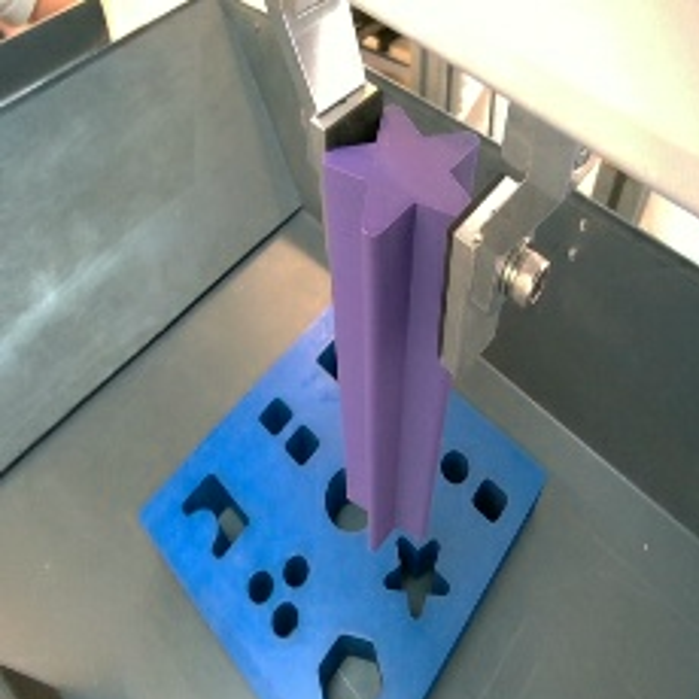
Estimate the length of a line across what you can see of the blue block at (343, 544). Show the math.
True size ~ 22.4 cm
Opposite edges: (215, 428), (454, 644)
Size in the image = sqrt((454 - 215)**2 + (644 - 428)**2) = 322 px
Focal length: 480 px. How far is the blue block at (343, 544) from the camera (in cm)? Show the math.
Distance = focal length * true size / size in the image = 480 * 22.4 / 322 = 33.4 cm
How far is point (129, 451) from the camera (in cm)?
44.3
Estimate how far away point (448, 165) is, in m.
0.12
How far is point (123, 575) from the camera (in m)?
0.39
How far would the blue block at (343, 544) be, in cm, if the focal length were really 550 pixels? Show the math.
Distance = focal length * true size / size in the image = 550 * 22.4 / 322 = 38.3 cm
